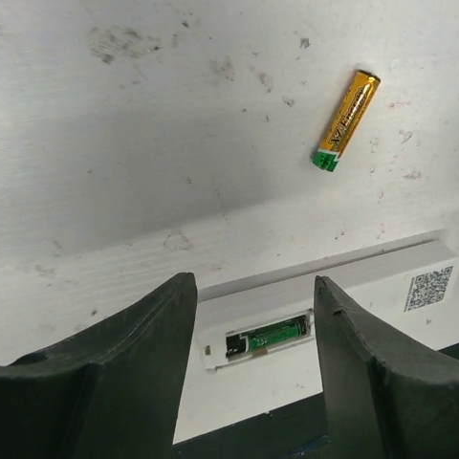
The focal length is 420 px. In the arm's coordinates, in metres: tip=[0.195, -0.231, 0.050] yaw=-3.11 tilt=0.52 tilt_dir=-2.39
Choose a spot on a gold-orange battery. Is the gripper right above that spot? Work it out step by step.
Gold-orange battery: pixel (364, 83)
Going straight down, the gripper lands at: (219, 225)
Gap right in the picture: about 0.061 m
Gap up in the picture: about 0.057 m
Picture right, in the arm's axes = (cos(yaw), sin(yaw)) = (cos(-3.11), sin(-3.11)) = (-1.000, -0.032)
Picture up, in the arm's axes = (-sin(yaw), cos(yaw)) = (0.032, -1.000)
Move = gap right * picture right + gap up * picture up = 0.061 * (-1.000, -0.032) + 0.057 * (0.032, -1.000) = (-0.059, -0.059) m
Target = tip + move = (0.195, -0.231) + (-0.059, -0.059) = (0.136, -0.290) m
Distance to move = sqrt((-0.059)^2 + (-0.059)^2) = 0.083 m
Lined up (within 0.02 m)? 0.083 >= 0.02, so no
